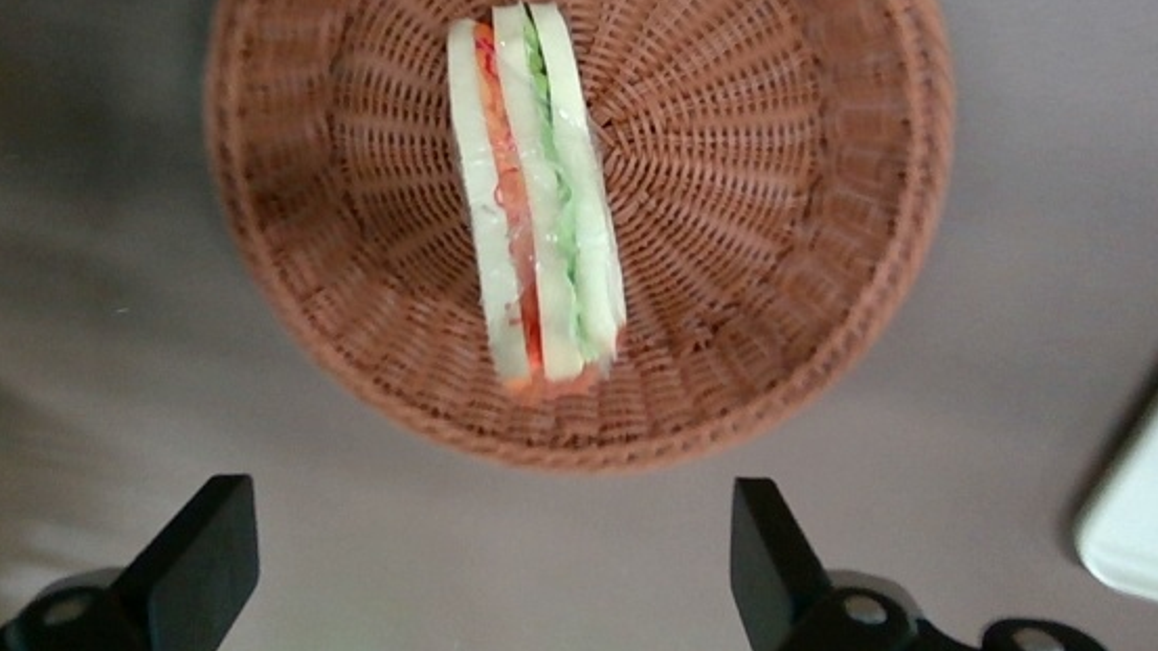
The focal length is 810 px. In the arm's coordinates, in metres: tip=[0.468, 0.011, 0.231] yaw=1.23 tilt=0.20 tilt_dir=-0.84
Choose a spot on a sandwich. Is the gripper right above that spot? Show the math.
Sandwich: pixel (535, 206)
Going straight down, the gripper lands at: (557, 262)
Offset right in the image ≈ -0.009 m
Offset up in the image ≈ 0.017 m
Image right, in the arm's axes = (cos(yaw), sin(yaw)) = (cos(1.23), sin(1.23)) = (0.334, 0.942)
Image up, in the arm's axes = (-sin(yaw), cos(yaw)) = (-0.942, 0.334)
Move = offset right × image right + offset up × image up = -0.009 × (0.334, 0.942) + 0.017 × (-0.942, 0.334) = (-0.019, -0.003) m
Goal = tip + move = (0.468, 0.011) + (-0.019, -0.003) = (0.449, 0.008) m
Length of the move = √((-0.019)² + (-0.003)²) = 0.019 m
Lined up (within 0.02 m)? 0.019 < 0.02, so yes
